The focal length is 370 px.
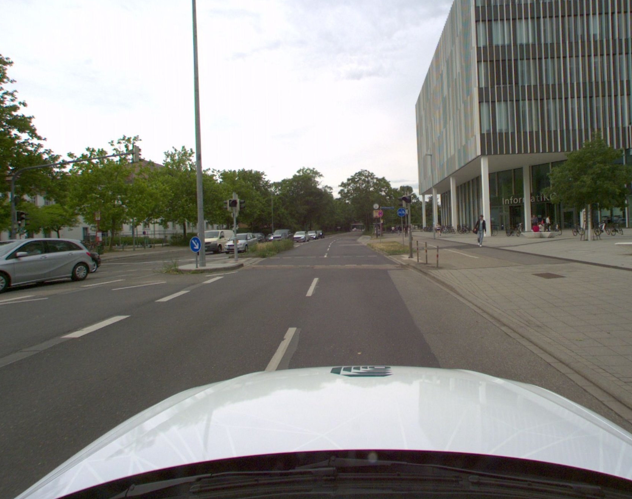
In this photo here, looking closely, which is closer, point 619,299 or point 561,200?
point 619,299

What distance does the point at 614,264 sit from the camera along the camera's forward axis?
985 centimetres

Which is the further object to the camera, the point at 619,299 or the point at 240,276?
the point at 240,276

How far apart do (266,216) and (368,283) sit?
6355 cm

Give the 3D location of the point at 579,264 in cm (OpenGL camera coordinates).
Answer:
(822, -46, -1060)

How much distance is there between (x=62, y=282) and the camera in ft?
47.6

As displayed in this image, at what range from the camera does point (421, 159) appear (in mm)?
72683

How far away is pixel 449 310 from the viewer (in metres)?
6.48

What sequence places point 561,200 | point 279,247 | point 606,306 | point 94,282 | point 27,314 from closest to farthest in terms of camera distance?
point 606,306, point 27,314, point 94,282, point 561,200, point 279,247

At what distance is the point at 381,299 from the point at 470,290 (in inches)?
84.8

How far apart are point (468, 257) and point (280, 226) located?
188ft

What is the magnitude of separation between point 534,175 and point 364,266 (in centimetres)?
3745

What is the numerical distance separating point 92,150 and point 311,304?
32.8 meters

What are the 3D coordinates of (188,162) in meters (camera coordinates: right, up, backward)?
(-15.75, 10.94, -47.90)

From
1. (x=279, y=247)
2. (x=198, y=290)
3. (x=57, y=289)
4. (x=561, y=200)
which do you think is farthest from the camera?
(x=279, y=247)

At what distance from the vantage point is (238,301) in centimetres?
846

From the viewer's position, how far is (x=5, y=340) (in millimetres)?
6108

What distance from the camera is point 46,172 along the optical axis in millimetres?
24849

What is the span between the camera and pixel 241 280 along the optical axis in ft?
39.8

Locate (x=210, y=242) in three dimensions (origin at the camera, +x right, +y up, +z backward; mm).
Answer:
(-8140, 593, -30247)

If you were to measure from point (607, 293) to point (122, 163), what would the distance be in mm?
35991

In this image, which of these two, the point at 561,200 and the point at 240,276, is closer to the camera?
the point at 240,276

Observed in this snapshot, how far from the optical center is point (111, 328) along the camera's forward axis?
6.62 meters
